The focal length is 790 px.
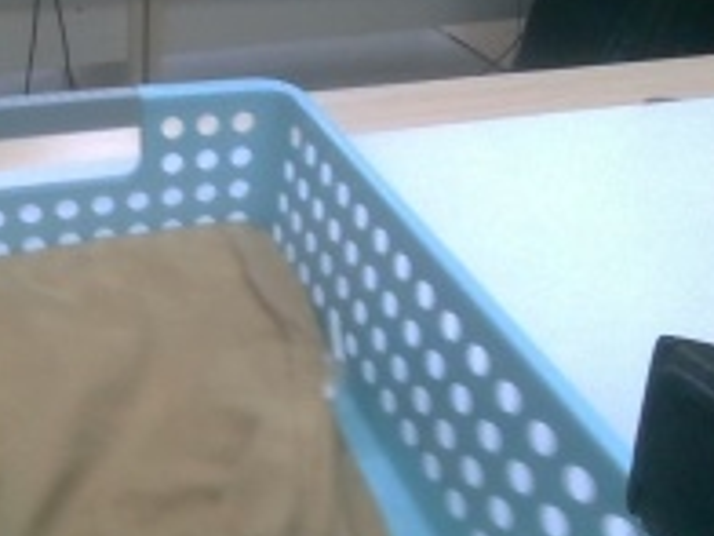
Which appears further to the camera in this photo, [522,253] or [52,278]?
[522,253]

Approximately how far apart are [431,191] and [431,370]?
0.688 feet

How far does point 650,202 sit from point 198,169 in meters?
0.269

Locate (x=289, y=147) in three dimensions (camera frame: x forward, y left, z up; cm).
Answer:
(33.2, 2.9, 5.0)

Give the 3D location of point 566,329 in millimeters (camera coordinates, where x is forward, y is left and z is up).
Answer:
(375, -90, -28)

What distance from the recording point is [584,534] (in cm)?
20.5

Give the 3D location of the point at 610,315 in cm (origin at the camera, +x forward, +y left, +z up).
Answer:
(38.9, -11.2, -2.2)

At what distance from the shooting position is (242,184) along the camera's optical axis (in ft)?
1.135

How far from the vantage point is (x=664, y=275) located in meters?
0.422

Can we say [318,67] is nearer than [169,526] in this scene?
No

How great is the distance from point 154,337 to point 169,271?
1.66 inches

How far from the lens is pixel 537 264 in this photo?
411 mm

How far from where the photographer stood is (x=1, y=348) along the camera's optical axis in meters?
0.253

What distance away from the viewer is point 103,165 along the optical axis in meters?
0.332

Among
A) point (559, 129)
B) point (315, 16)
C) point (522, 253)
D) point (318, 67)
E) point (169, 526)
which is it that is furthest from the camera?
point (318, 67)

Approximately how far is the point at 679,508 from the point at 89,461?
177 mm

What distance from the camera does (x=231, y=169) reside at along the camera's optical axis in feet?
1.115

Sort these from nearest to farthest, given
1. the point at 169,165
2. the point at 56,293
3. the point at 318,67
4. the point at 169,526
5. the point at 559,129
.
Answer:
the point at 169,526, the point at 56,293, the point at 169,165, the point at 559,129, the point at 318,67

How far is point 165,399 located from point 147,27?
1.385 meters

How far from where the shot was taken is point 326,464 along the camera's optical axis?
0.239 metres

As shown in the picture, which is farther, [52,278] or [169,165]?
[169,165]

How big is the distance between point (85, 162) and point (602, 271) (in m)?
0.254

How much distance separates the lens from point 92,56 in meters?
1.468
